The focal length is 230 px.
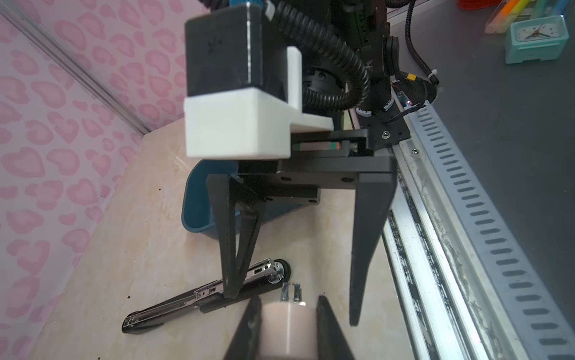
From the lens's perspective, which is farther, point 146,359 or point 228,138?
point 146,359

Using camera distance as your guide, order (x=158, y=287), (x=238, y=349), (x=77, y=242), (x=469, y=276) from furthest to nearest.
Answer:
(x=77, y=242) > (x=158, y=287) > (x=469, y=276) > (x=238, y=349)

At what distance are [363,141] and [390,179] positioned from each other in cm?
2.8

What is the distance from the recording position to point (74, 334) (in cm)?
43.6

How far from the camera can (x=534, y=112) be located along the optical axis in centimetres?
31.0

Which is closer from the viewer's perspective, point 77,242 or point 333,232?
point 333,232

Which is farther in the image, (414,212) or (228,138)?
(414,212)

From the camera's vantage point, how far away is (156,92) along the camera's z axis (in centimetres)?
76.7

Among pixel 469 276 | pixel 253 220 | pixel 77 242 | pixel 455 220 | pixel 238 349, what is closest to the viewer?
pixel 238 349

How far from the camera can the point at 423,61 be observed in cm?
45.0

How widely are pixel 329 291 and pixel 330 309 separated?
235 mm

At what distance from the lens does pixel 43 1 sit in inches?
22.48

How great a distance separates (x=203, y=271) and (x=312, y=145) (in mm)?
344

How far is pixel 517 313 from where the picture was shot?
217 mm

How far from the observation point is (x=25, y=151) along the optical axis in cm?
54.7

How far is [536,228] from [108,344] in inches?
25.13

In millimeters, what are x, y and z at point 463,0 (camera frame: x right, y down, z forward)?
(370, -353, 473)

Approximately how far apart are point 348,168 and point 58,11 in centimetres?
88.3

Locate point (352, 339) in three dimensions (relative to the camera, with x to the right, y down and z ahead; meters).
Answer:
(0.074, 0.171, 0.259)

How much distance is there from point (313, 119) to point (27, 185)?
0.76 m

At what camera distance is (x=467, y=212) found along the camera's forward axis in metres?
0.28

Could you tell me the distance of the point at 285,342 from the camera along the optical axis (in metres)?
0.07

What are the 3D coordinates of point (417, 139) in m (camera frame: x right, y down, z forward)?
(0.208, -0.061, 0.362)
